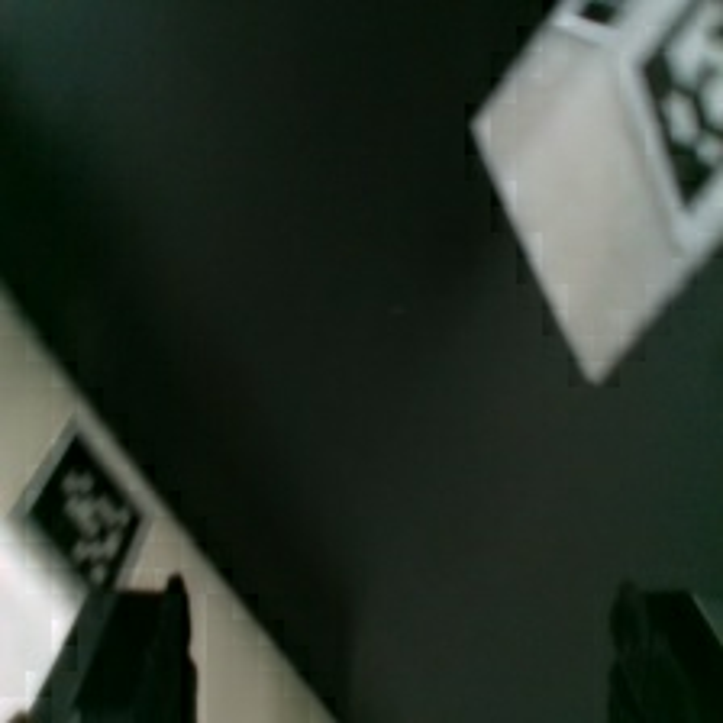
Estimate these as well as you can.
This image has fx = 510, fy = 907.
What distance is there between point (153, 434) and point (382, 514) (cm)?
6.3 cm.
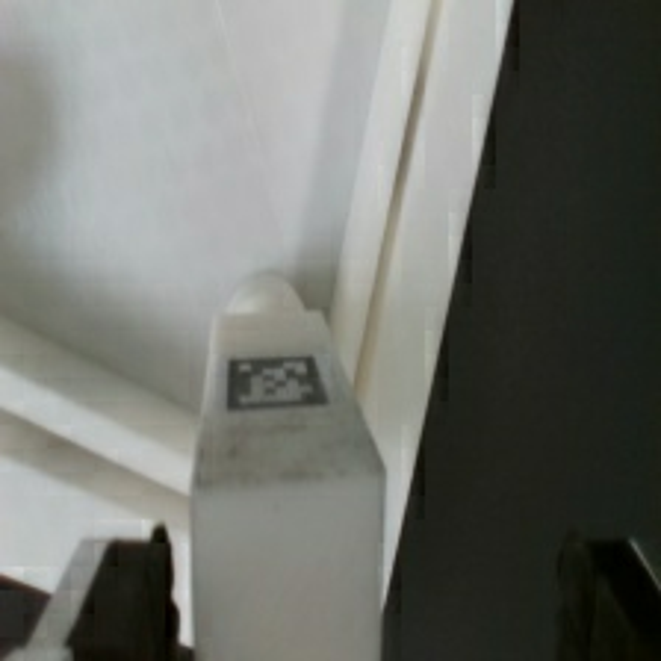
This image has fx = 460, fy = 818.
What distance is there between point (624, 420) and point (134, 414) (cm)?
19.3 cm.
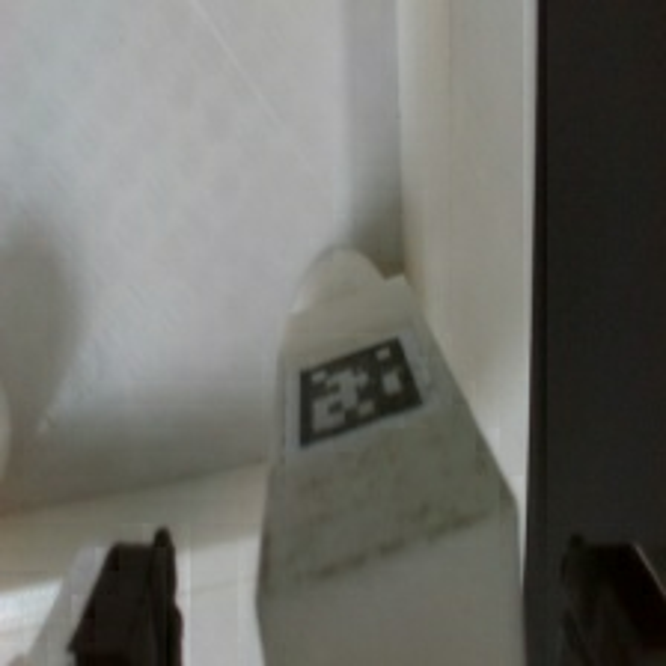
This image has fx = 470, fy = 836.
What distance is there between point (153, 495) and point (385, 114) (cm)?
9.5 cm.
